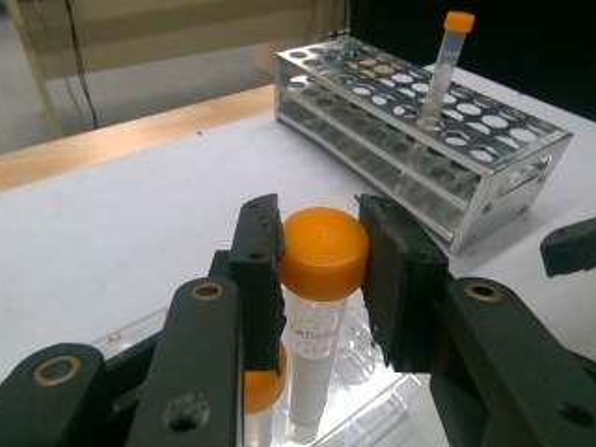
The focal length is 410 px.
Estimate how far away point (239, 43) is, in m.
1.589
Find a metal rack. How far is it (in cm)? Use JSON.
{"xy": [462, 168], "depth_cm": 27.7}
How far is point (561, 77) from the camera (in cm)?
95.2
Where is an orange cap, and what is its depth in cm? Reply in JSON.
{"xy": [328, 276], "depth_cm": 9.3}
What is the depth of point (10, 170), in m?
0.392
